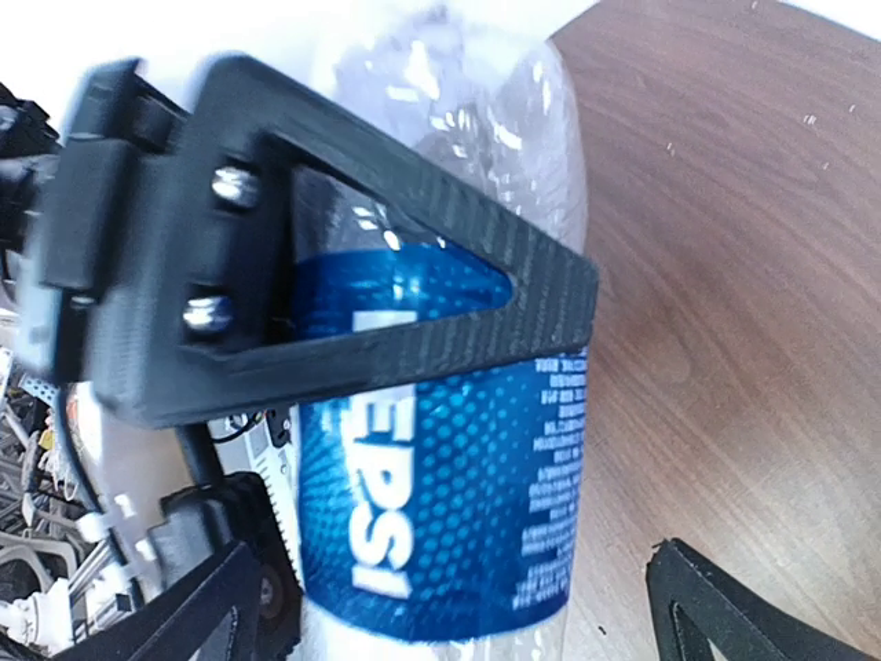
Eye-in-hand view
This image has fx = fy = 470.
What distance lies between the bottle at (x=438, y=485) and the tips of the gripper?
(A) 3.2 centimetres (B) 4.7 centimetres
(A)
